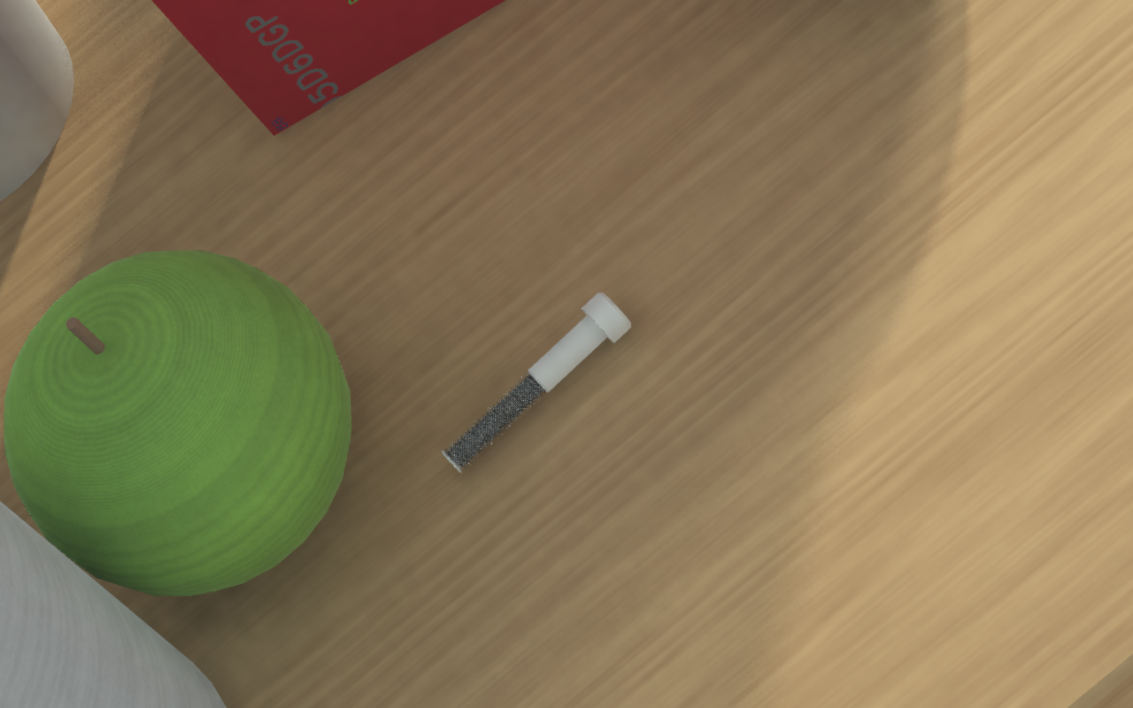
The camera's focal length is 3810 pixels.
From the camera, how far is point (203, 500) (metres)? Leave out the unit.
0.707
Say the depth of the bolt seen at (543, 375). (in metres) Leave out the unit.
0.736
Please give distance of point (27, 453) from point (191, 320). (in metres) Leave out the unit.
0.041
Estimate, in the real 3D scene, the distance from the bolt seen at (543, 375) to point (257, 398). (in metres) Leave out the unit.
0.060
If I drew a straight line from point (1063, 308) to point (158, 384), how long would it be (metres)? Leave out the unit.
0.168
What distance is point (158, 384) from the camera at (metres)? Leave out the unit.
0.705
